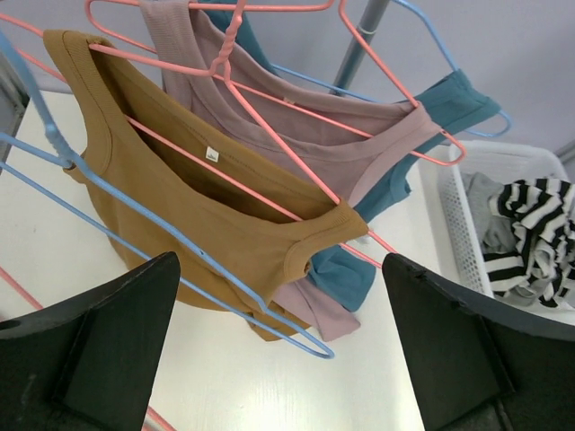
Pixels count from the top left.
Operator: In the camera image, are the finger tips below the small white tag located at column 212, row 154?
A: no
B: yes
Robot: B
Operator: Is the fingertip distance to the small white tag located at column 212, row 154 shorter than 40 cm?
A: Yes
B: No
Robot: A
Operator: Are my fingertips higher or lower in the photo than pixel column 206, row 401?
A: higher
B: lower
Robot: A
